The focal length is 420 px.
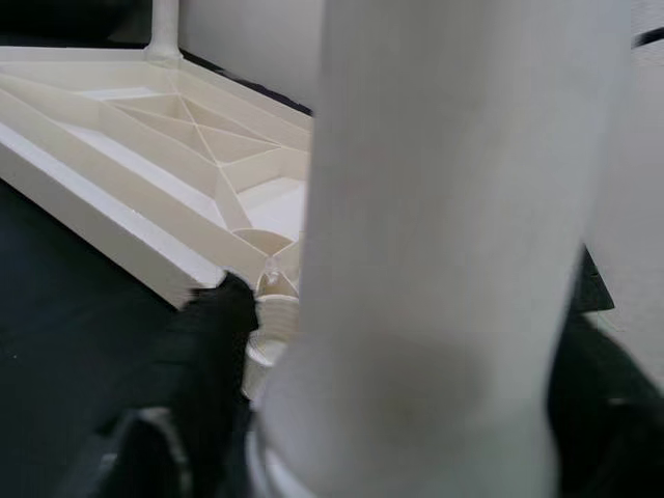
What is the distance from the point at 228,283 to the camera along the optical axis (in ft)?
0.315

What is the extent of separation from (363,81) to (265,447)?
0.059 meters

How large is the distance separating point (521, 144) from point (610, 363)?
3.6 cm

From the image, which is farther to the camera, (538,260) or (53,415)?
(53,415)

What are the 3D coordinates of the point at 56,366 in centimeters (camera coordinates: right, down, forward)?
(-13.8, 5.6, 20.7)

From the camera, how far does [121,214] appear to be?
27.8cm

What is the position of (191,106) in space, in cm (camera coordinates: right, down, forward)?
(-16.1, -16.5, 47.0)

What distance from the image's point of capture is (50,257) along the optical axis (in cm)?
26.7

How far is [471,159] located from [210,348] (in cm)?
5.1

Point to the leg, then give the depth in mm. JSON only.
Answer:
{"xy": [446, 209], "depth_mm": 58}

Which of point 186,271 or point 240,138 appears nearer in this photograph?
point 186,271

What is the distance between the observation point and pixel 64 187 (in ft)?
0.890

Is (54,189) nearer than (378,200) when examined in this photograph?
No

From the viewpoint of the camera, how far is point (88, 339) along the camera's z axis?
224 mm

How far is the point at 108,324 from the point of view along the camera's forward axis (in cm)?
23.5

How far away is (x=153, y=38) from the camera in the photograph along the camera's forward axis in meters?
0.572

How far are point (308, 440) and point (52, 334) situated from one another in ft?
0.701

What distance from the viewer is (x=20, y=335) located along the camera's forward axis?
8.54 inches
